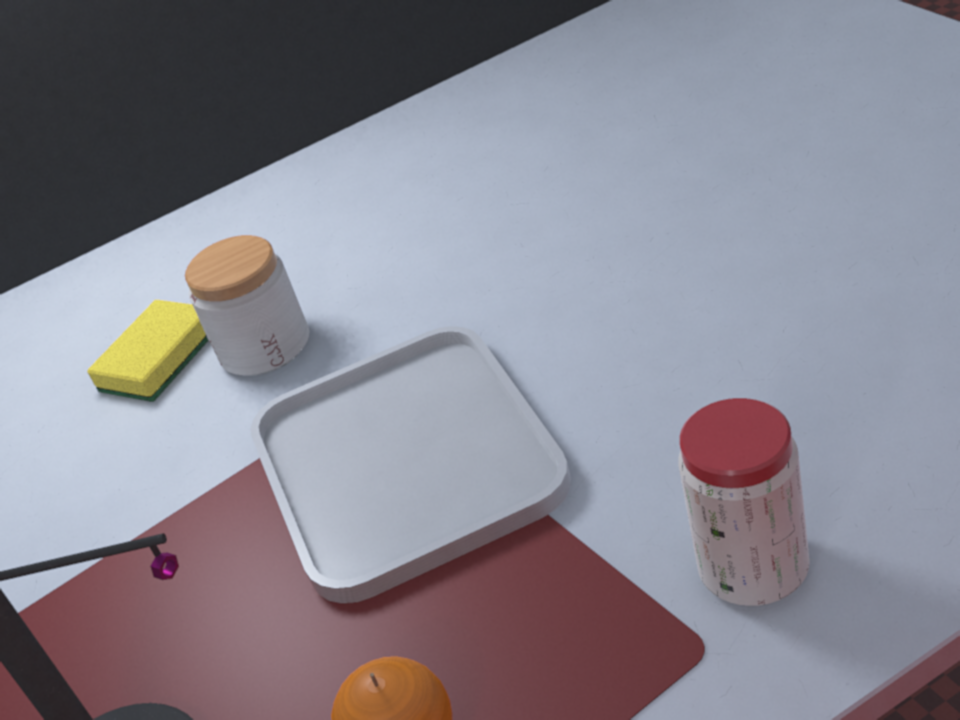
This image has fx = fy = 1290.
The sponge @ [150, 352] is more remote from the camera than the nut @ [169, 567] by 46.4 centimeters.
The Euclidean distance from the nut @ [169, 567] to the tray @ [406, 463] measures 32.8 centimeters.
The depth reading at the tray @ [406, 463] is 98.6 centimeters.
